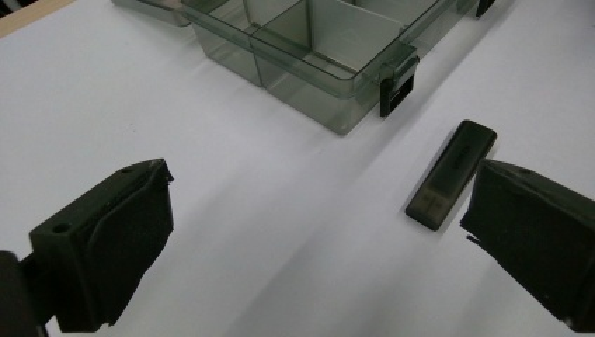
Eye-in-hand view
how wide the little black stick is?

Just about 16mm.

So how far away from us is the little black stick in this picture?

Around 141mm.

